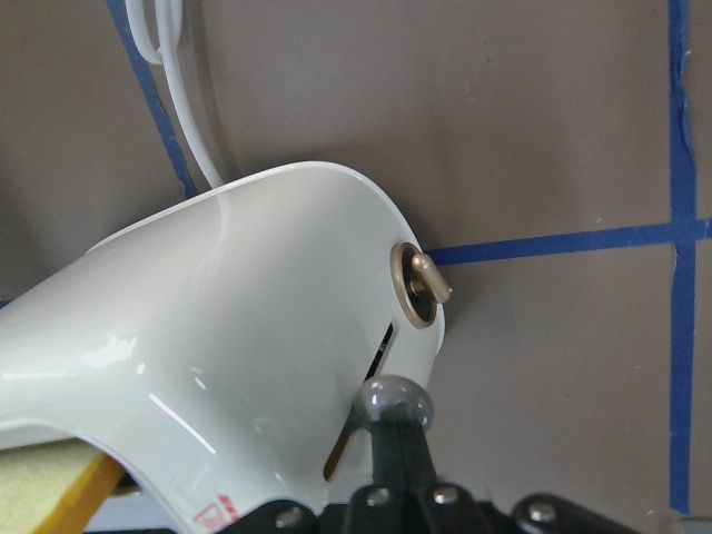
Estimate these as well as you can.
Query: Is the camera closer to the spot at (x=316, y=191) than to the spot at (x=10, y=436)?
Result: No.
Query: How far is the spot at (x=316, y=191) away from the spot at (x=347, y=196)? Answer in m.
Result: 0.014 m.
Query: If I'm looking through this camera, how far away is the spot at (x=347, y=196)? Answer in m.
Result: 0.226 m.
Query: Need depth of the spot at (x=17, y=429) from the camera. Answer in m.
Result: 0.154 m.
Query: What's the as-the-crow-flies distance from the spot at (x=17, y=429) to the spot at (x=10, y=436)? Answer in m.
Result: 0.007 m.
Query: How far are the spot at (x=651, y=176) and the spot at (x=460, y=426) from each other? Answer in m.
Result: 0.182 m.
Query: What distance is the spot at (x=651, y=176) from the camera at? Answer in m.
Result: 0.220 m.
Query: Pick the farther one: the spot at (x=643, y=28) or the spot at (x=460, y=426).
Result: The spot at (x=460, y=426).
